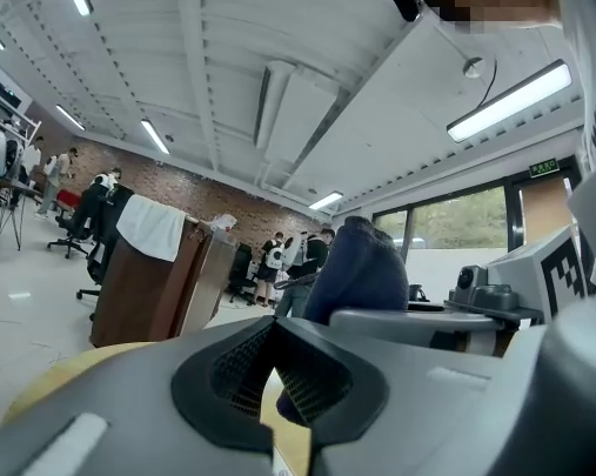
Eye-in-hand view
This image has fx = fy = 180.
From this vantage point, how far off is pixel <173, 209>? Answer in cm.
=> 66.2
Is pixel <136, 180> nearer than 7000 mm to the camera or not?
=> yes
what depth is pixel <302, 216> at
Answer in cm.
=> 480.2
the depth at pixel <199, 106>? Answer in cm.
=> 192.1
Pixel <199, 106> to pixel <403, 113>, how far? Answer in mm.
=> 2653
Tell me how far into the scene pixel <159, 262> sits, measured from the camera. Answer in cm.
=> 64.1
